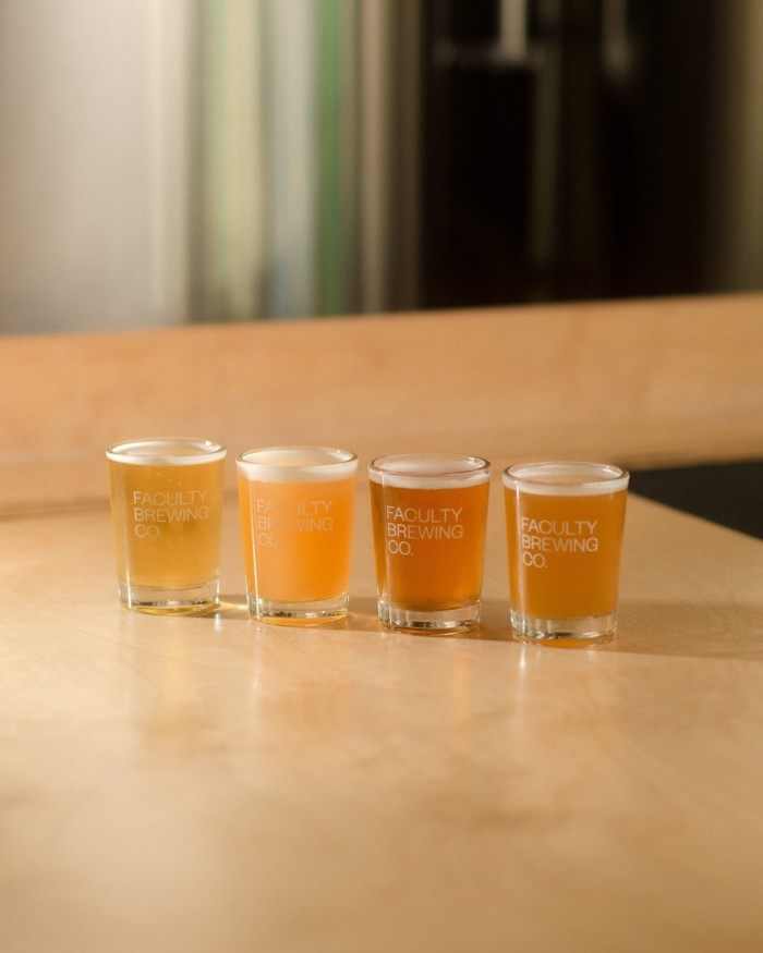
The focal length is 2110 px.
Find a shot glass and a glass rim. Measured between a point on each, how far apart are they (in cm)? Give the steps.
Shot glass: at (564, 549), depth ≈ 102.6 cm
Glass rim: at (568, 486), depth ≈ 102.9 cm
Gap in the image plane ≈ 3.1 cm
Depth gap = 102.9 − 102.6 = 0.3 cm
Distance = √(gap in the image plane² + depth gap²) = √(3.1² + 0.3²) = 3.1 cm
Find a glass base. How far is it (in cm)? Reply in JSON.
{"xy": [565, 630], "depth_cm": 104.4}
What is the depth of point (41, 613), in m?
1.116
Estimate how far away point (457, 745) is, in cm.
91.6
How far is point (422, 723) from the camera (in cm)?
94.2
